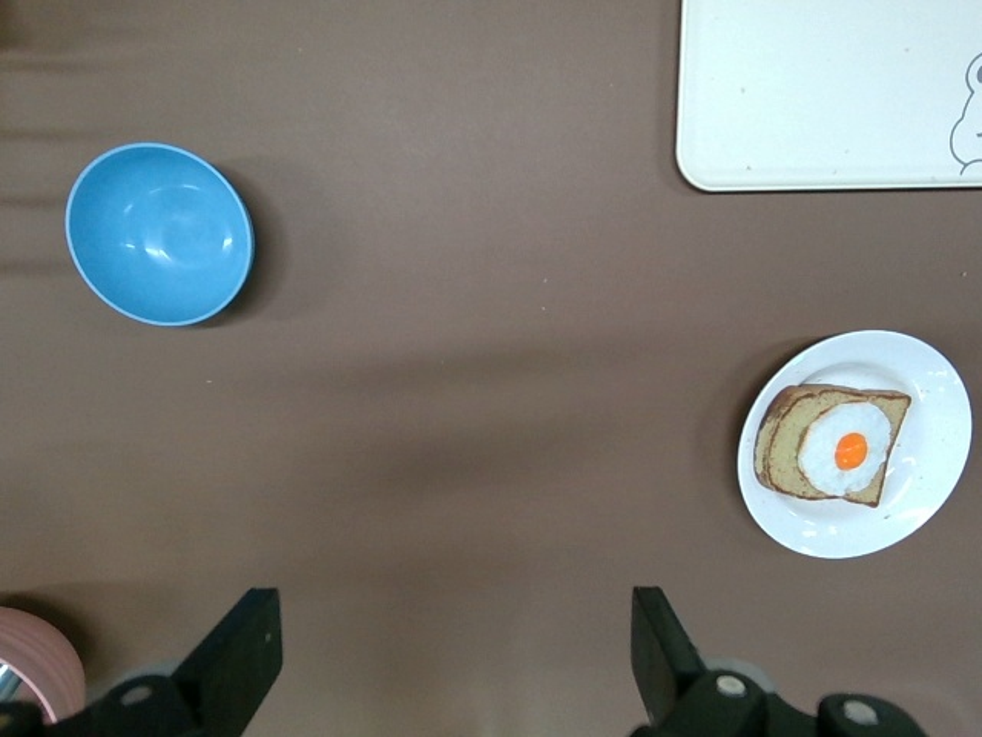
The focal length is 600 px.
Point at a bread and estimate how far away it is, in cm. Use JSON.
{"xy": [792, 415], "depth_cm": 52.6}
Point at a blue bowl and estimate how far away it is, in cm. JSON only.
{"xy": [158, 229], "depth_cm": 48.1}
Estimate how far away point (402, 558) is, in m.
0.57
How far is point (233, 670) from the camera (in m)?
0.12
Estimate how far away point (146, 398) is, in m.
0.53
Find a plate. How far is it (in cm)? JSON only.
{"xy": [867, 360], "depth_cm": 53.7}
